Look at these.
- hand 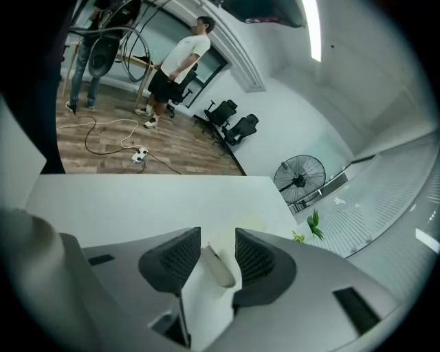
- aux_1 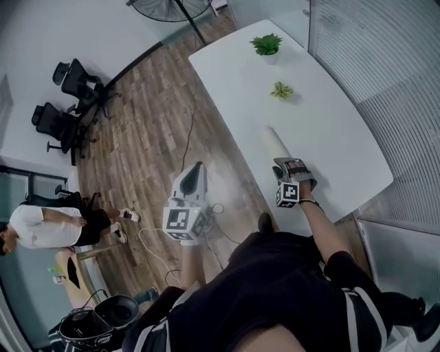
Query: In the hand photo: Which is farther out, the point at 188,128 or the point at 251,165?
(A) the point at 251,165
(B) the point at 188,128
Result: A
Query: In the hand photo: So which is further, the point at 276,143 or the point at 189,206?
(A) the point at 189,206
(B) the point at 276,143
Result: B
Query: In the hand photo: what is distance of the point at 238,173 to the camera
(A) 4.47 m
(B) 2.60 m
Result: B
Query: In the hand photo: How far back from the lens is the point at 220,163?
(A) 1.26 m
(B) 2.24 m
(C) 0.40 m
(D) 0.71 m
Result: B
